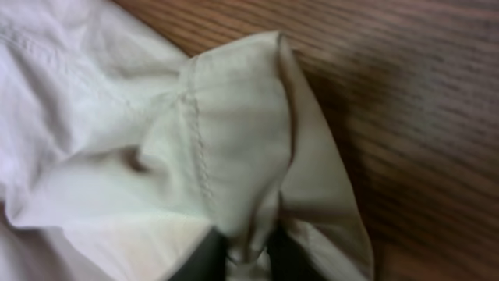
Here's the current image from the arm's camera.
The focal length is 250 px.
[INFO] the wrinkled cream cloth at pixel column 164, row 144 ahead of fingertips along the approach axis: 0.04 m.
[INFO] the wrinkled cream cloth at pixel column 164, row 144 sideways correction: Left by 0.04 m.
